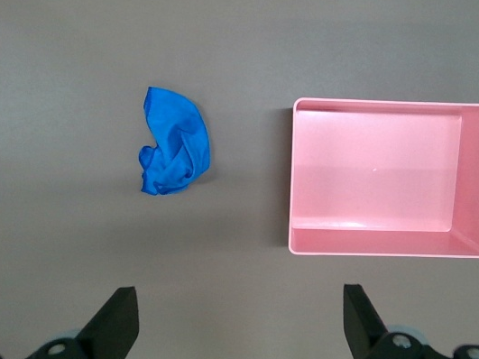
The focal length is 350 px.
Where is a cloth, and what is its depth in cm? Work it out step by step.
Position in the image: (174, 163)
Edge pixels: (174, 92), (174, 192)
Span in the image = 192 − 92 = 100 px
Real span ≈ 17.6 cm
Depth = focal length × real span ÷ span in the image = 350 × 17.6 ÷ 100 = 61.6 cm
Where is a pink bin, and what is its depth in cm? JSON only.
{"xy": [394, 177], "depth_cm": 63.6}
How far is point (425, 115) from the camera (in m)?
0.622
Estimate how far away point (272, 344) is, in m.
0.681
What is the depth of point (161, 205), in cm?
64.6
